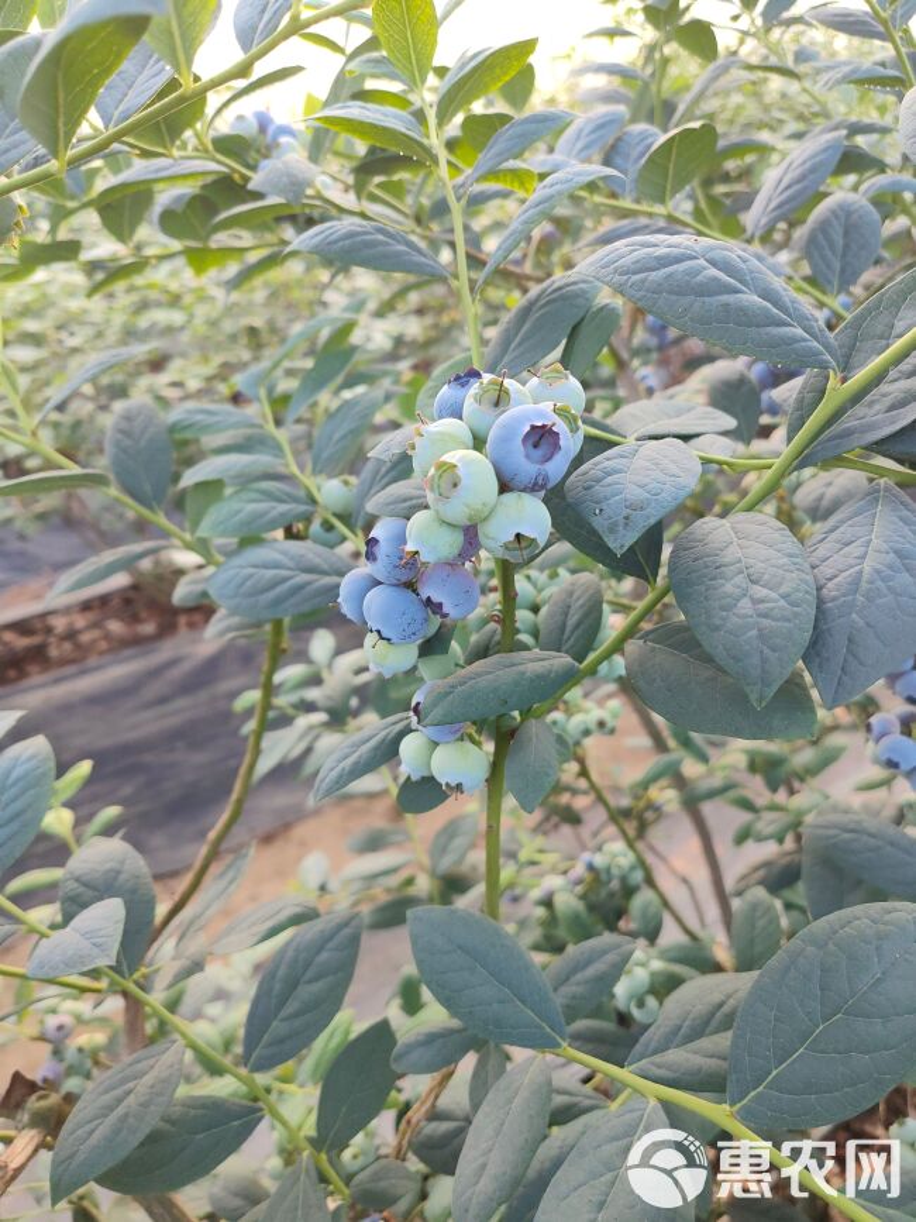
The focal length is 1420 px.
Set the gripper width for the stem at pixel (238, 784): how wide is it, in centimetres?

0.5 centimetres

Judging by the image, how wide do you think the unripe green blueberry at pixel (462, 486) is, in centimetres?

1.3 centimetres

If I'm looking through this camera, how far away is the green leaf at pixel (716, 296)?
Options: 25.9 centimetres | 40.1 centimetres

25.9 centimetres

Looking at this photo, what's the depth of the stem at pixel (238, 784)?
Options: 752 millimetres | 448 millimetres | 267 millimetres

448 millimetres

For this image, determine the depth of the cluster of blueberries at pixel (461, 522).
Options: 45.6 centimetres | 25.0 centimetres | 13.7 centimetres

25.0 centimetres

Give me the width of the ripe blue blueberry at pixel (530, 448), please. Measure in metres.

0.015 metres

